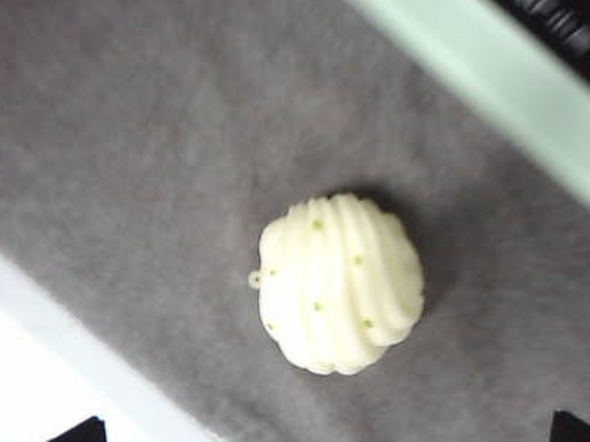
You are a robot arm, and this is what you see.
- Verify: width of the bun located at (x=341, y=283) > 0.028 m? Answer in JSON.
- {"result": true}
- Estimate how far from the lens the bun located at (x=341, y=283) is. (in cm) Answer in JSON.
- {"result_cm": 19.7}
